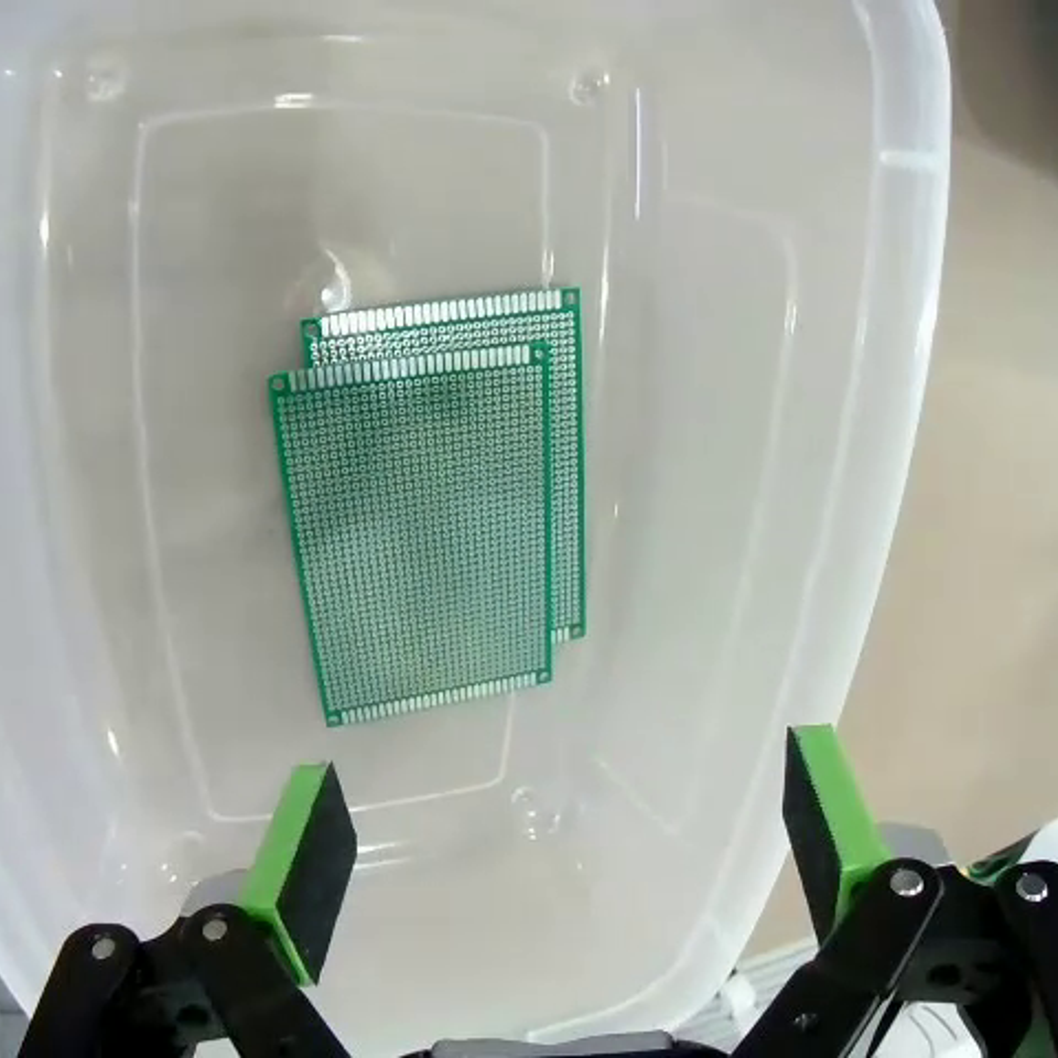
The breadth of the green PCB at (413, 457) is about 8.2 cm.
